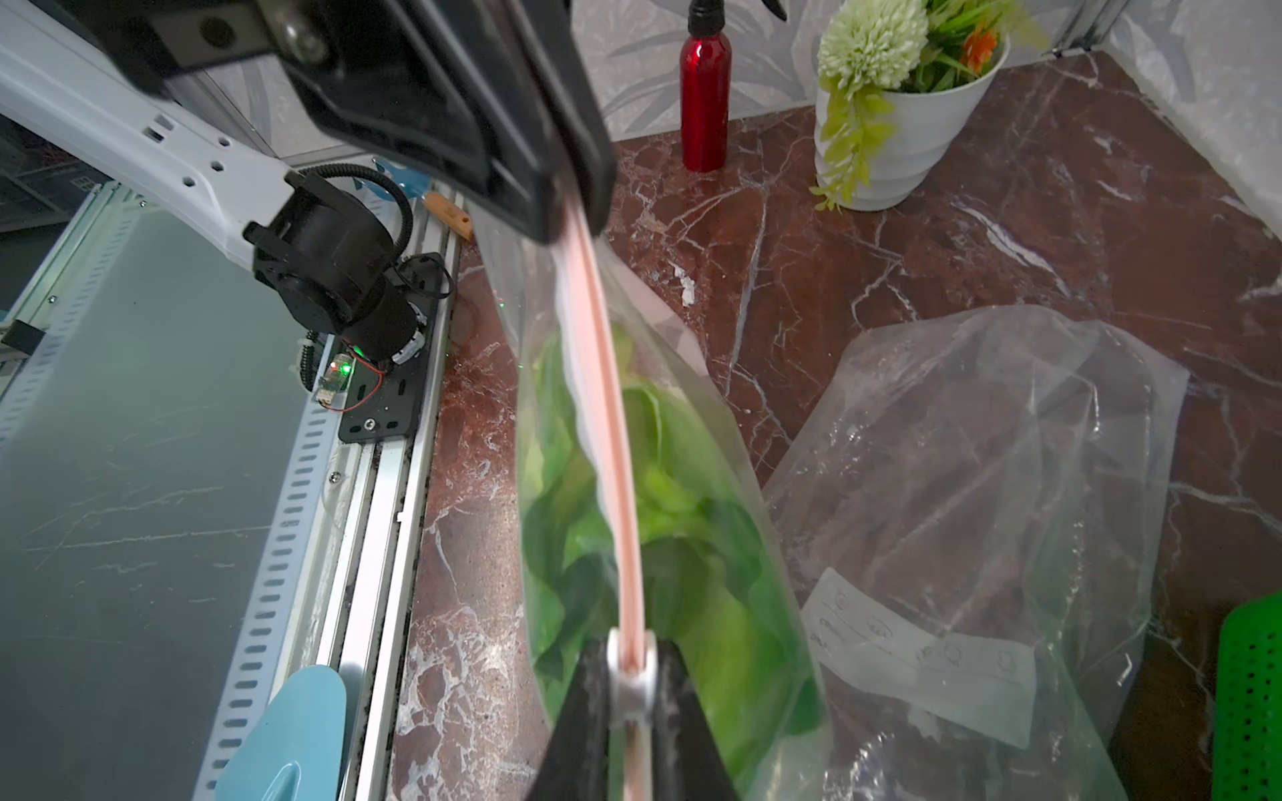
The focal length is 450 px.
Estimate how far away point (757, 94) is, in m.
0.53
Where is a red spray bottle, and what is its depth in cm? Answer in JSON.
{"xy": [705, 54], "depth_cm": 39.6}
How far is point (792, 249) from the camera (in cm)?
42.5
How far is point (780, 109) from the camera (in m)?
0.51
